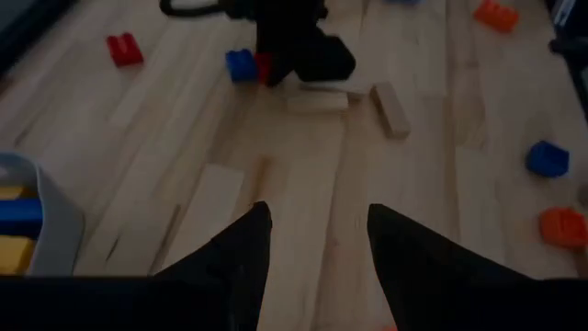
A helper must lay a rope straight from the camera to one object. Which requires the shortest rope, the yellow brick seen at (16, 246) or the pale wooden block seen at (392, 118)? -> the yellow brick
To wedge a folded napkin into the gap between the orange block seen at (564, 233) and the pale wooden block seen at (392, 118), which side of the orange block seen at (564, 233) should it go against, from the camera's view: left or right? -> left
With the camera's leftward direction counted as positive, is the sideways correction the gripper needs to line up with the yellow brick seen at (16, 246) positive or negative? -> positive
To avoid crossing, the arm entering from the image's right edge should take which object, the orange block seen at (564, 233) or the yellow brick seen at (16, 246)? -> the orange block
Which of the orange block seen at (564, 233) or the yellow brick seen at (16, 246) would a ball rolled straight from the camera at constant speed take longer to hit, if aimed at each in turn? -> the orange block
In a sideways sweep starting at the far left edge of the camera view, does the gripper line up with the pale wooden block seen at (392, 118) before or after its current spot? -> after
